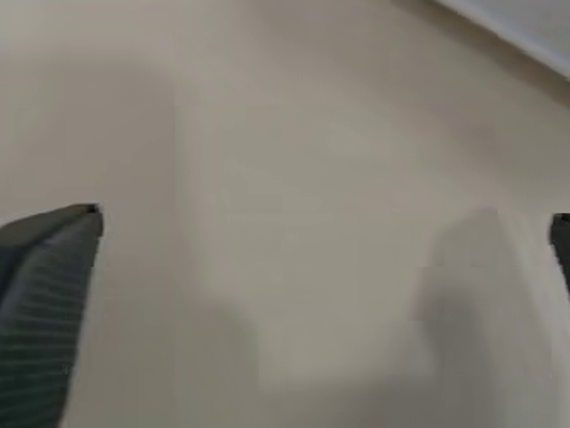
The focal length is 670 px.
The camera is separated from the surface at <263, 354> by 4.4 in.
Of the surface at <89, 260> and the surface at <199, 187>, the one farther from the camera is the surface at <199, 187>.
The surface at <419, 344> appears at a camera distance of 4.5 in.
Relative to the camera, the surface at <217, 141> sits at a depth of 4.9 in.
